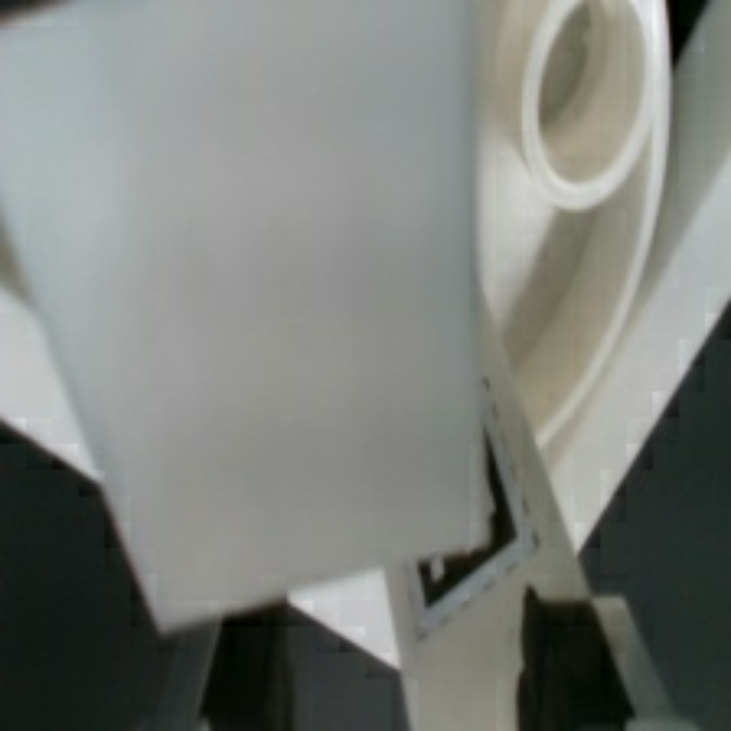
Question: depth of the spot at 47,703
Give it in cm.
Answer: 19.1 cm.

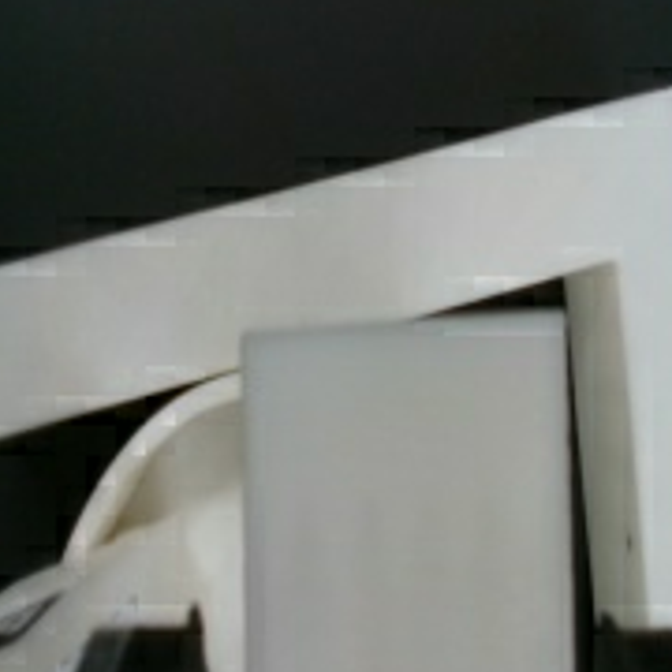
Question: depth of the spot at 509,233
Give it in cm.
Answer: 13.3 cm.

